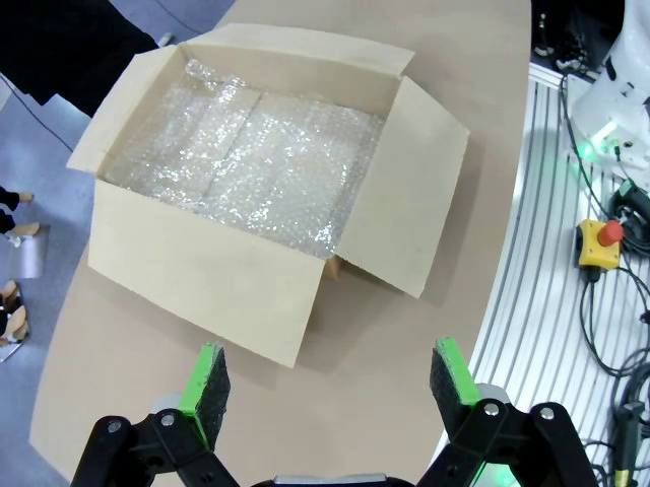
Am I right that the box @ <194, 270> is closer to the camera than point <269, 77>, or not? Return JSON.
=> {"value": true}
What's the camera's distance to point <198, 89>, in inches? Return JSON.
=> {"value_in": 21.1}
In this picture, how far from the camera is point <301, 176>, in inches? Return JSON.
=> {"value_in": 19.3}
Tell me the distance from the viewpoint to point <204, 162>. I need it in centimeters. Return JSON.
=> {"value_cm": 49.7}
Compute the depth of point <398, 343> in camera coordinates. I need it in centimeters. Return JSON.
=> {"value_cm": 43.0}
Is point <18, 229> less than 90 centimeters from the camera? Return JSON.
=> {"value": false}
